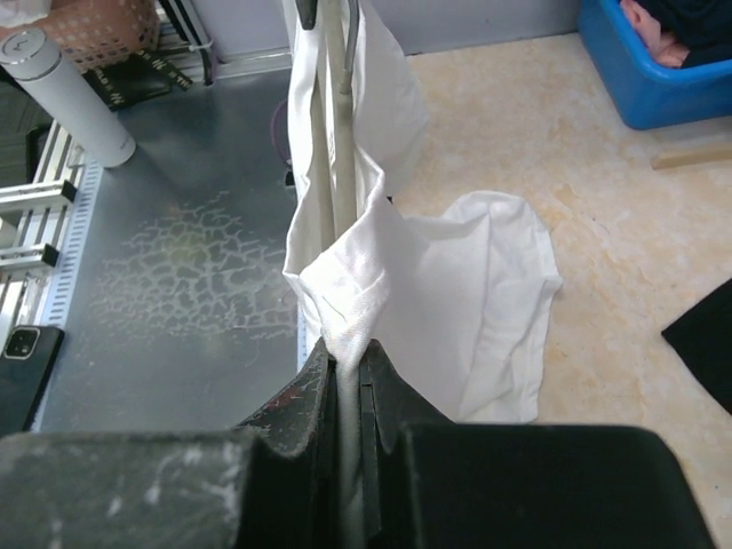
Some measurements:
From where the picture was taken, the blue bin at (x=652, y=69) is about 21.3 in away.
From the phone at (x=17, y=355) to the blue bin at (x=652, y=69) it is 35.6 in.
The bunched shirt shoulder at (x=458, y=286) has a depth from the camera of 23.1 in.
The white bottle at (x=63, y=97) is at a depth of 24.5 in.
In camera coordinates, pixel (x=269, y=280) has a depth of 24.4 in.
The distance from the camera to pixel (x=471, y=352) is 21.4 in.
